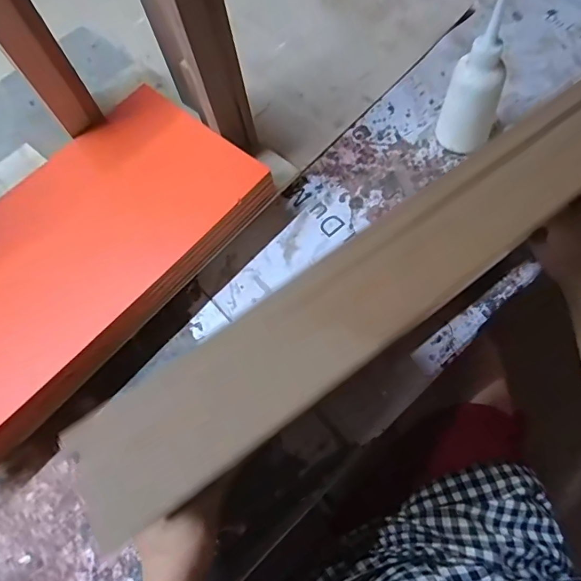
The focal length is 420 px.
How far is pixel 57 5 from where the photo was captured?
0.79m

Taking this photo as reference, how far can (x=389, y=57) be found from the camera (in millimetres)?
599

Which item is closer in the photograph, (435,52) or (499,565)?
(499,565)

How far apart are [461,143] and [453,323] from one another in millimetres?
220

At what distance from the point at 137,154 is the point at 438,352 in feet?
1.27

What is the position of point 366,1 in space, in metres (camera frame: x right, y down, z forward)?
(0.115, -0.420, 0.655)

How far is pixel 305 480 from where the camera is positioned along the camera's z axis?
375 mm

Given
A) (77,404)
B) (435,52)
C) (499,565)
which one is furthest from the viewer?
(435,52)

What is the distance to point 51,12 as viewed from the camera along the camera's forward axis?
0.79 metres

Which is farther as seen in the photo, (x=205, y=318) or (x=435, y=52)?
(x=435, y=52)

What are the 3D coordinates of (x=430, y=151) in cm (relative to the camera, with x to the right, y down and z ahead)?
(17.5, -17.0, 52.7)

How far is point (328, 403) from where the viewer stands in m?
0.39

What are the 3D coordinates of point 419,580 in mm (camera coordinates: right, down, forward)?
(112, 253, 340)

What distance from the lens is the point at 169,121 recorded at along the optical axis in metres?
0.50

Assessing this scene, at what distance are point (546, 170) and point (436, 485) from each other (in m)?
0.33

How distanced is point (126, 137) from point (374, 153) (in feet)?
0.94

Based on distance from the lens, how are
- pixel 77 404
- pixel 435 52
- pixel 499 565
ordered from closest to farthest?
1. pixel 499 565
2. pixel 77 404
3. pixel 435 52

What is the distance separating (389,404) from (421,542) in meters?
0.15

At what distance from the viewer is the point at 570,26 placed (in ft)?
1.99

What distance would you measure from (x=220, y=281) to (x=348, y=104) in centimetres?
29.3

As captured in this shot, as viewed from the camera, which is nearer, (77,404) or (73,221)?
(77,404)

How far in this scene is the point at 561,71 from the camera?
56.9 cm

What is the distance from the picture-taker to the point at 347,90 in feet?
1.90
